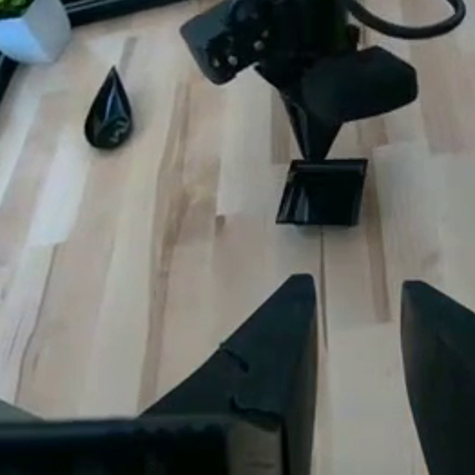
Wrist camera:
Ignore everything else; how wide is the small black square plate, in m? -> Probably around 0.058 metres.
